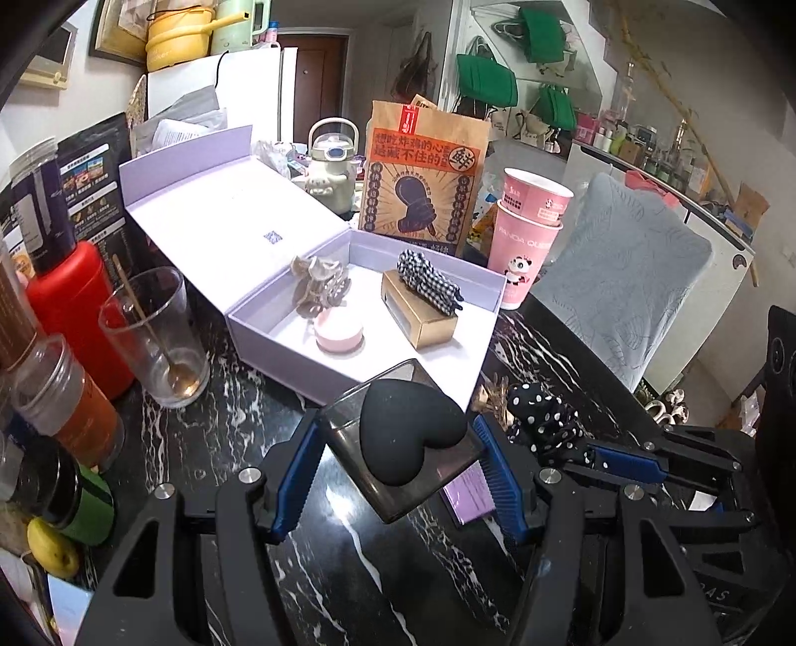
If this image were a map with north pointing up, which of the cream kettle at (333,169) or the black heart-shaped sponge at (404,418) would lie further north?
the cream kettle
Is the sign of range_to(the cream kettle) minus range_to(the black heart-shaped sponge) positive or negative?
positive
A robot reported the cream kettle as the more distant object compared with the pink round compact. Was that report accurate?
yes
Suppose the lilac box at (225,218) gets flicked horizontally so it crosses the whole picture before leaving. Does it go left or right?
right
